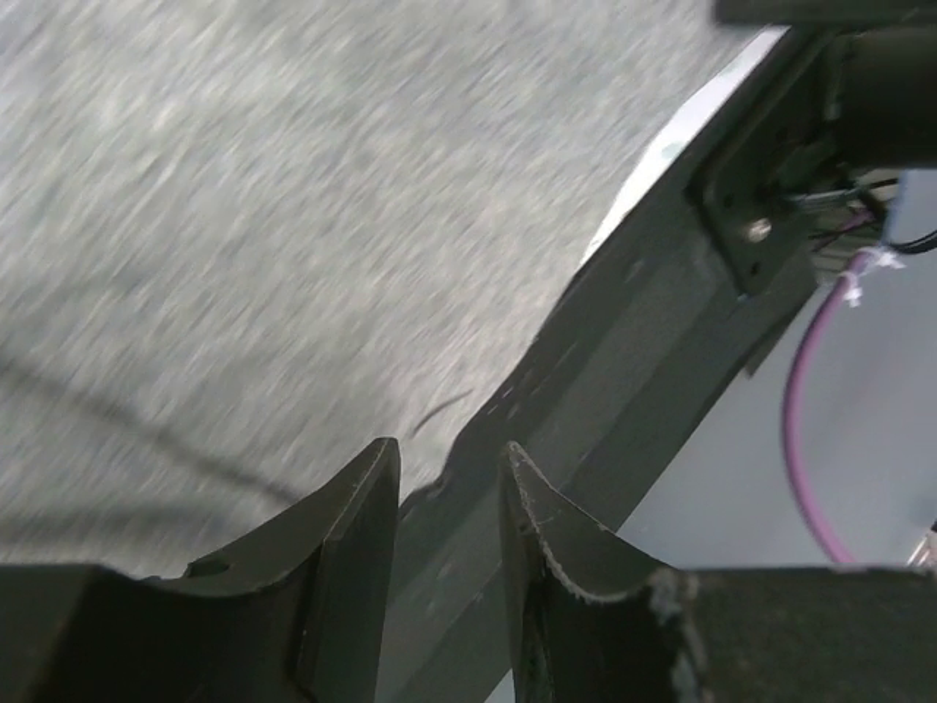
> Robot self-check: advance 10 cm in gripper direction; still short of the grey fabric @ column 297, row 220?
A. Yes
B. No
B
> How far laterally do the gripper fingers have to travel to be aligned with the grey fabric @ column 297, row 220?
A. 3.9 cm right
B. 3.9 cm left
B
